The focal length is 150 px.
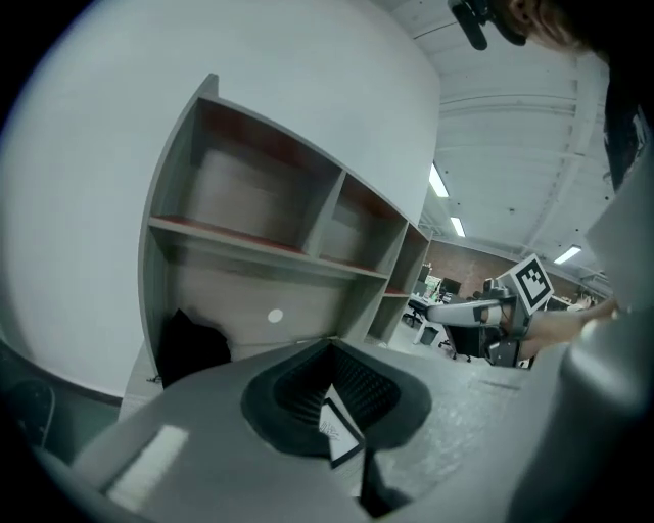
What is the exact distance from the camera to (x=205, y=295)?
1.054 feet

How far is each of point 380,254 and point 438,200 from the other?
3.628 meters

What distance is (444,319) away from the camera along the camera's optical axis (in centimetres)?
17.4

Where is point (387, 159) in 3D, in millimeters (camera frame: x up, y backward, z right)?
(410, -525, 237)

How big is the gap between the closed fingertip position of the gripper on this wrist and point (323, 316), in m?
0.485

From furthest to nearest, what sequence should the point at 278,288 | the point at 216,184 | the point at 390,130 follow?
the point at 390,130
the point at 278,288
the point at 216,184

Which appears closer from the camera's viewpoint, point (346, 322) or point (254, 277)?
point (254, 277)

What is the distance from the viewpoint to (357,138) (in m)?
0.426

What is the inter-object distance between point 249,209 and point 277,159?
5.64 inches

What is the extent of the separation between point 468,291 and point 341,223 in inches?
218.62

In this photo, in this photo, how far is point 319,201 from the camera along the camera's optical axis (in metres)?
0.347

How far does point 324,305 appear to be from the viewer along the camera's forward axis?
0.555m

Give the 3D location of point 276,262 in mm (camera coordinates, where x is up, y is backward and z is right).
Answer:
(1, -405, -141)

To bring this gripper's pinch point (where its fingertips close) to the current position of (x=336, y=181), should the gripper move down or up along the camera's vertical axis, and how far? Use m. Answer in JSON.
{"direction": "up", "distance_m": 0.226}

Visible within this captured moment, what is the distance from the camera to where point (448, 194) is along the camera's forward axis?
6.345 feet

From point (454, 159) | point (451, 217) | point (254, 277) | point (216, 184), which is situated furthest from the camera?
point (451, 217)

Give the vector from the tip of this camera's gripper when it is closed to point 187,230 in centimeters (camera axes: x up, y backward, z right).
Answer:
(10.2, -7.1, -21.9)

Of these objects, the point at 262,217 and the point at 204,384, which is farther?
the point at 262,217

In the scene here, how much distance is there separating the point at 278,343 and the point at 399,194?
77.2 cm

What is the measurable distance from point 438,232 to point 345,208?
5.311 m

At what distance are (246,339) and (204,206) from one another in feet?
1.274

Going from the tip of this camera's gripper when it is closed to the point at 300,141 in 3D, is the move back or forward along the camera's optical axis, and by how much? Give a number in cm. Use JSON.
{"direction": "forward", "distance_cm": 12.4}

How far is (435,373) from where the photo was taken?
0.047m

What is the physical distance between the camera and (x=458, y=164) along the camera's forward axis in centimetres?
168.1

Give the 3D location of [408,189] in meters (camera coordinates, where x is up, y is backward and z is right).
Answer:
(0.351, -0.651, 0.383)

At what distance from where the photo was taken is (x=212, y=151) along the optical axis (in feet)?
0.803

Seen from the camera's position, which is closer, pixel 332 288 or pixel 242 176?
pixel 242 176
